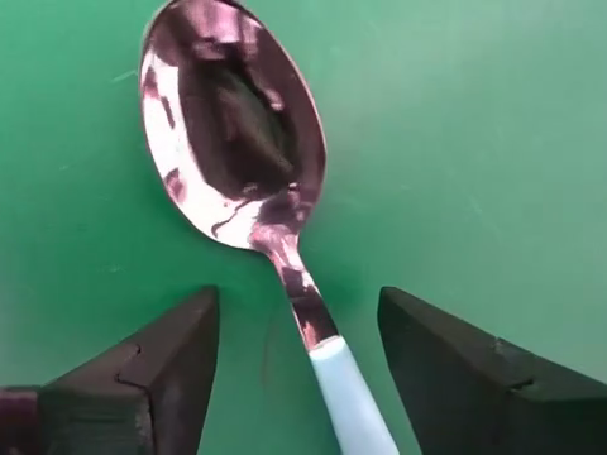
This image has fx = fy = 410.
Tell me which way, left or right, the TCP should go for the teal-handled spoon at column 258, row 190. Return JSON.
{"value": "left"}
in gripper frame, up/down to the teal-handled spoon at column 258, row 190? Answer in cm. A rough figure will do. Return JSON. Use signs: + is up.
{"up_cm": 3}
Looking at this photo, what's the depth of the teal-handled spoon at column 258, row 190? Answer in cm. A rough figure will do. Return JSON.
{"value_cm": 9}
